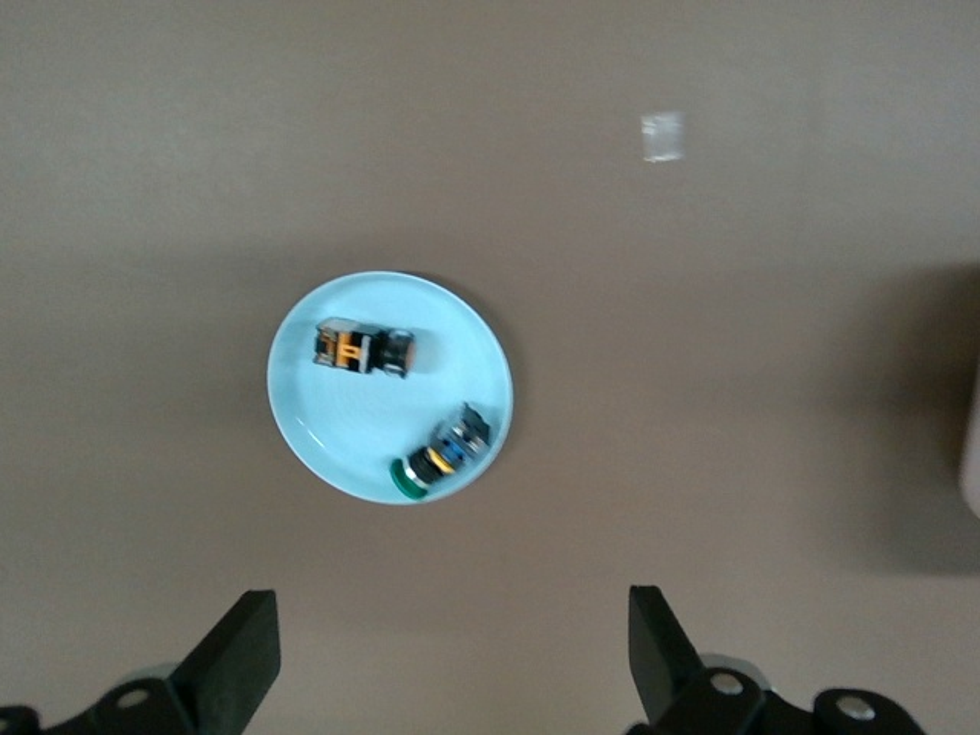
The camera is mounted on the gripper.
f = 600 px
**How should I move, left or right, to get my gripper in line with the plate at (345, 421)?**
left

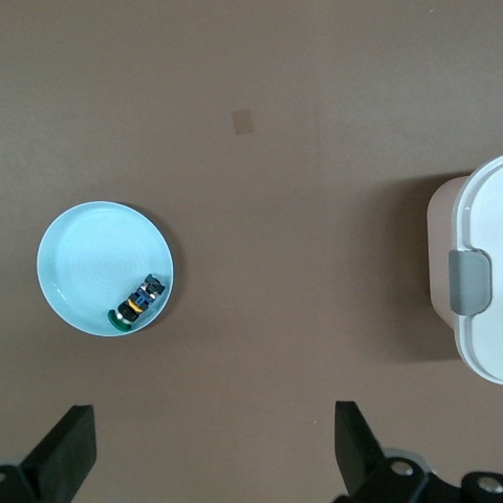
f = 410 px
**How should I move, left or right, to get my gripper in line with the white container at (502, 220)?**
right

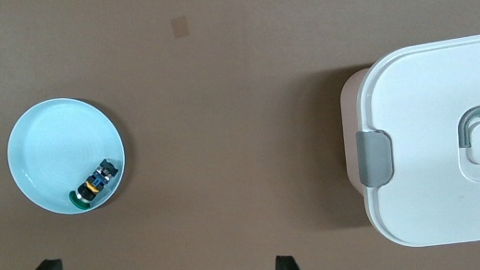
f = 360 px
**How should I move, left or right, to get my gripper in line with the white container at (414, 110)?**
right

